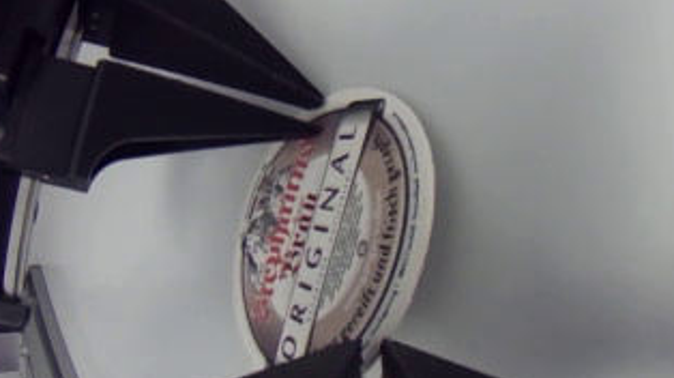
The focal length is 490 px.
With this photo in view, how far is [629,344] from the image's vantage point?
94 millimetres

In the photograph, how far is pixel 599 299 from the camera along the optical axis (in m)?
0.100

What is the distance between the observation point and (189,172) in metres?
0.234

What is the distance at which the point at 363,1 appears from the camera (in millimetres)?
161

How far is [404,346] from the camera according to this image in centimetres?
10.3

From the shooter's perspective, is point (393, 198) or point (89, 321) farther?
point (89, 321)

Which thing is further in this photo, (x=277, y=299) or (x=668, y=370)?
(x=277, y=299)

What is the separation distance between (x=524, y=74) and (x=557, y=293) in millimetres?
57

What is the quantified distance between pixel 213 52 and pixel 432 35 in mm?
65

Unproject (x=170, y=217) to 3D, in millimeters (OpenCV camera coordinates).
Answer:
(-88, 14, 247)

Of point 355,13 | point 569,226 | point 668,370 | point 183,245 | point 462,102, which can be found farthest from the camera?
point 183,245

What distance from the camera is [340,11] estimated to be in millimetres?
169

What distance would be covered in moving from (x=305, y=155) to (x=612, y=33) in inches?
4.44

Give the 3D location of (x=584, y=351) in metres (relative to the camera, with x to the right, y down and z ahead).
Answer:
(0.059, 0.038, 0.101)

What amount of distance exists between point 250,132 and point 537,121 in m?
0.078

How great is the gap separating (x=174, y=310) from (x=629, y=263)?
0.214 meters

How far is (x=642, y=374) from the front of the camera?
0.090 meters

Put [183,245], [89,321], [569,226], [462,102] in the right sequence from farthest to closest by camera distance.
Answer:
[89,321] → [183,245] → [462,102] → [569,226]

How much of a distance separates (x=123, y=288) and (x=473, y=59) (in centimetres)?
26.1

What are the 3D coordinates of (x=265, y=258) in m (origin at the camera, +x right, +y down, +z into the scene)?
(-0.028, 0.026, 0.185)

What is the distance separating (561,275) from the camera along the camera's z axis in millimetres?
108

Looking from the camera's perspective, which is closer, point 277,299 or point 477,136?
point 477,136

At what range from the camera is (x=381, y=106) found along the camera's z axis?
147 mm
